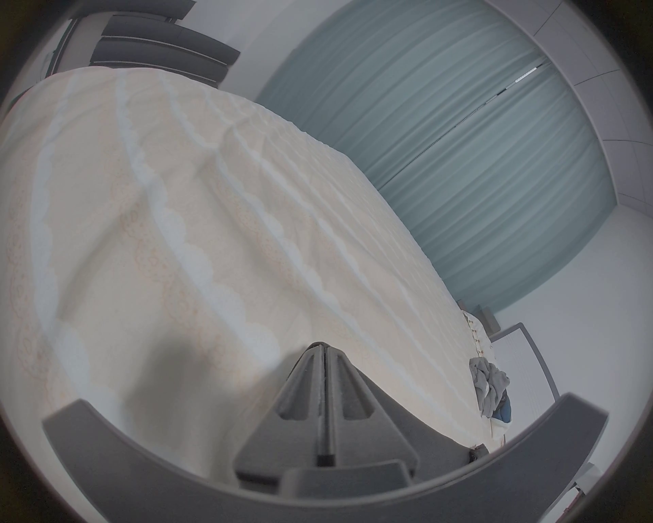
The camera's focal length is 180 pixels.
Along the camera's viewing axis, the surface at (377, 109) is 1102 millimetres out.
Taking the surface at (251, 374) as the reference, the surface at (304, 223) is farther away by 114 millimetres.
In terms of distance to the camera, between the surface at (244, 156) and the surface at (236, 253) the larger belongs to the surface at (244, 156).
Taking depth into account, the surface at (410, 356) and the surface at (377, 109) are 1633 millimetres apart.
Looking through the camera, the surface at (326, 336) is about 127 millimetres away.
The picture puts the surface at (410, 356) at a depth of 202 millimetres.
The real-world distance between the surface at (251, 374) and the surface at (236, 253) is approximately 73 millimetres.
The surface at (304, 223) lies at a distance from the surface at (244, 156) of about 109 millimetres.
